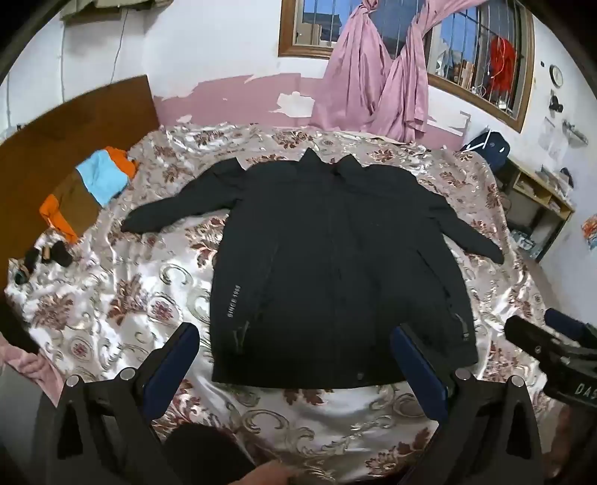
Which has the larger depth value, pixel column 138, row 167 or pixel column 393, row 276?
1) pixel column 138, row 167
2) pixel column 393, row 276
1)
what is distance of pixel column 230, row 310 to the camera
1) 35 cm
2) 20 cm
1)
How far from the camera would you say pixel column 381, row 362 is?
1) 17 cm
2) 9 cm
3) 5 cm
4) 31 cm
4)
